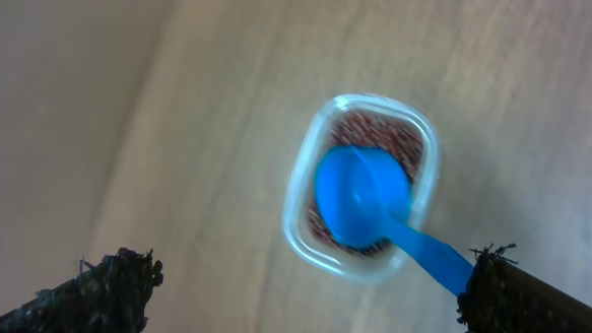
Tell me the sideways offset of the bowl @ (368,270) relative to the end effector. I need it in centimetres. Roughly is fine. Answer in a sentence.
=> The arm's lateral step to align the jaws with the bowl is 5 centimeters to the right.
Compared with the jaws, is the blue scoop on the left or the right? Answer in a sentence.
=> The side of the gripper that the blue scoop is on is the right.
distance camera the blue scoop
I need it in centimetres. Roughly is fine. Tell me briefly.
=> The blue scoop is at a depth of 28 centimeters.
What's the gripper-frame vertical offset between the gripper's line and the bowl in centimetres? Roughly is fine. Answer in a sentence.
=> For the arm to point straight at the bowl, its up/down shift in the gripper's own frame is 14 centimeters down.
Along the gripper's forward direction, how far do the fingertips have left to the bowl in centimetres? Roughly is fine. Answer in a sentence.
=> The forward distance from the fingertips along the tool axis to the bowl is 14 centimeters.
